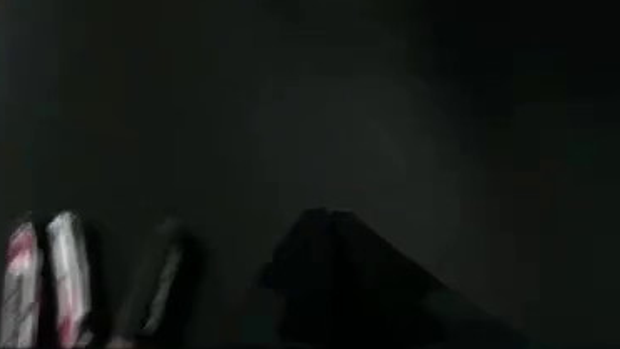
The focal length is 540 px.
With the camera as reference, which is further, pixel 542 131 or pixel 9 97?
pixel 9 97

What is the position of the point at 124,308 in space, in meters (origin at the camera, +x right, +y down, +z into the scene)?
(-0.048, 0.035, 0.140)

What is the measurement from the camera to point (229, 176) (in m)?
0.161

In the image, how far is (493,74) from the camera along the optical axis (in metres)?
0.162

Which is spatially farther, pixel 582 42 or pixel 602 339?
pixel 582 42

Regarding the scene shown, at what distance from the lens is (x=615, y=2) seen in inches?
6.50

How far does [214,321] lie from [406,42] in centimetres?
10.1

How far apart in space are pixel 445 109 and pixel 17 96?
145mm

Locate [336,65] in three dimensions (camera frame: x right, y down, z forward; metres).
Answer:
(0.008, -0.034, 0.170)

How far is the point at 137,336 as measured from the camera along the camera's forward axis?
137 mm

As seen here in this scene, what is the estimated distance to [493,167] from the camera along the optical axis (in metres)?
0.151

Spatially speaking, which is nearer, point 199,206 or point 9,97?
point 199,206

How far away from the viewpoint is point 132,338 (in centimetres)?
13.6

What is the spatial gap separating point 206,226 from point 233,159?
0.022m

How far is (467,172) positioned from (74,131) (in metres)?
0.124

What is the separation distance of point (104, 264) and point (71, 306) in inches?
0.64

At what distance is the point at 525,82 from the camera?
0.159 m

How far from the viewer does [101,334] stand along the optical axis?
146mm

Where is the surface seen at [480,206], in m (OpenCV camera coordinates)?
(0.045, 0.008, 0.148)

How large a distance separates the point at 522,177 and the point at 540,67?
0.036 m

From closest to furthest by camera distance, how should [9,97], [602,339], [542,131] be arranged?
[602,339] < [542,131] < [9,97]

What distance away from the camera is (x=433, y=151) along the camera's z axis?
0.509ft

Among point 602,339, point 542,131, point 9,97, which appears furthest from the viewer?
point 9,97
